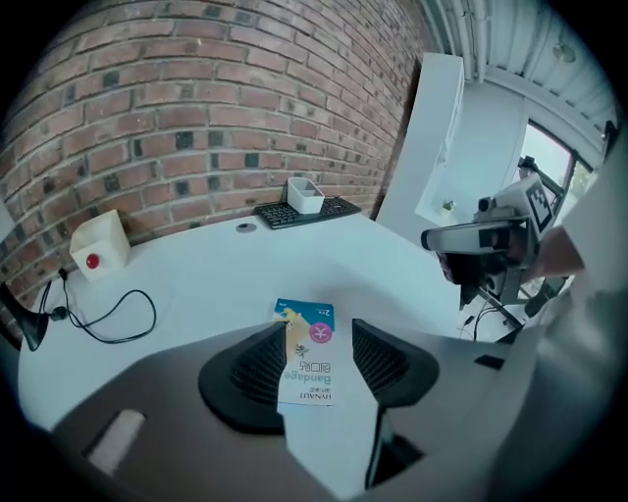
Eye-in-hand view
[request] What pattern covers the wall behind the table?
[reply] Reddish bricks with pale mortar lines
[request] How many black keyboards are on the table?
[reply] There is one black keyboard on the table.
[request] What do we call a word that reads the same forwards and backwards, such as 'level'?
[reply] A word that reads the same forwards and backwards is called a palindrome.
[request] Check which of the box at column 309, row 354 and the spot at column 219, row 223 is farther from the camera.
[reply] the spot at column 219, row 223
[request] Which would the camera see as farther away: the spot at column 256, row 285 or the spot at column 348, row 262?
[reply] the spot at column 348, row 262
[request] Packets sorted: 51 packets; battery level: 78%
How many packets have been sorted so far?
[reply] 51 packets have been sorted so far.
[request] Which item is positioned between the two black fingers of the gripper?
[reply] A bandage packet
